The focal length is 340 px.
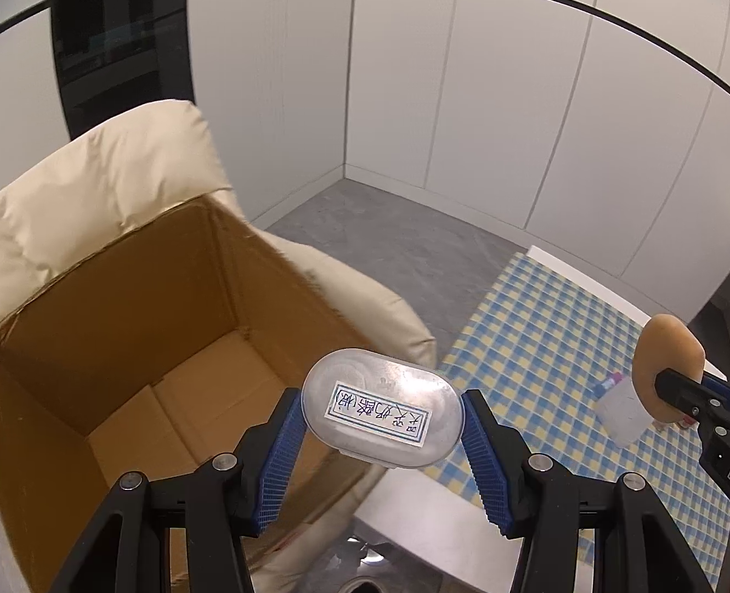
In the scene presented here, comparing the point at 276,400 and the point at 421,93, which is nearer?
the point at 276,400

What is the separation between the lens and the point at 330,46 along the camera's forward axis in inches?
41.67

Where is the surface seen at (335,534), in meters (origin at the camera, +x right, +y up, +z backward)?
(-0.037, -0.268, -0.312)

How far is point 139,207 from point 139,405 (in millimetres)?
274

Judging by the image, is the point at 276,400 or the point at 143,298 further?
the point at 276,400

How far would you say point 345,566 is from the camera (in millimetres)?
565

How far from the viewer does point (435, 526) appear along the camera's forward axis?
0.264 m

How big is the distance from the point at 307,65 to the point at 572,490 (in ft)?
4.436

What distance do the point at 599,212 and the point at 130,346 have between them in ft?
4.588

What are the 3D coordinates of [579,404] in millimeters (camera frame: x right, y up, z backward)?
(276, -137, -354)

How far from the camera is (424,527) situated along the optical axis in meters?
0.263

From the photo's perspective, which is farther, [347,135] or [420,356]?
[347,135]

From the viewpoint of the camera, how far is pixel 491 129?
42.83 inches

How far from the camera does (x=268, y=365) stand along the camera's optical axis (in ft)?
1.382

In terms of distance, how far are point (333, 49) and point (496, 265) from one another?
1.090 metres

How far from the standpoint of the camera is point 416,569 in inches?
22.09

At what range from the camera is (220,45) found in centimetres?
69.9

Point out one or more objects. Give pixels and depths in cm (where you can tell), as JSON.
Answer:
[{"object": "case", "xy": [383, 408], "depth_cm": 10.8}, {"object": "chair", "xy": [81, 188]}, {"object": "box", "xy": [125, 359], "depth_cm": 31.9}]
